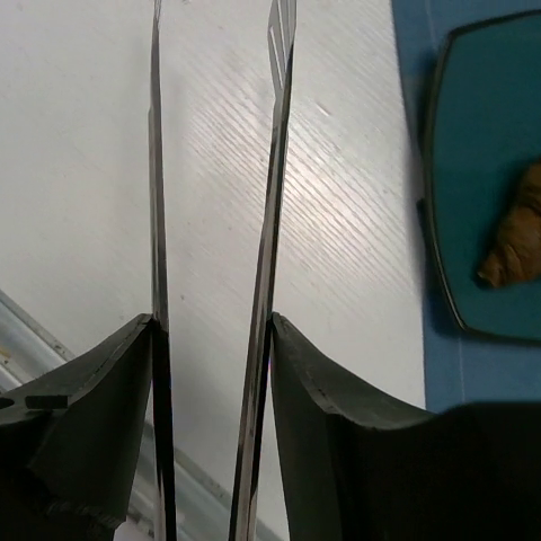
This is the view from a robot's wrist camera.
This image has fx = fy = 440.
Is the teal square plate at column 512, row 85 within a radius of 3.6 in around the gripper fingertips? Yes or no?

No.

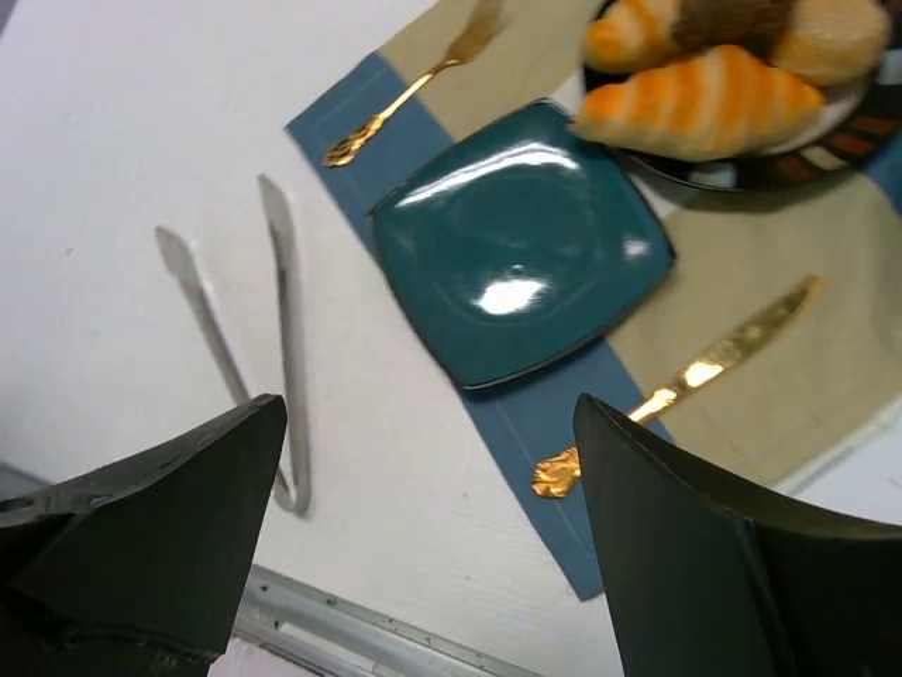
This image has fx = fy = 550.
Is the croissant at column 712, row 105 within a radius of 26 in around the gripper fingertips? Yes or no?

Yes.

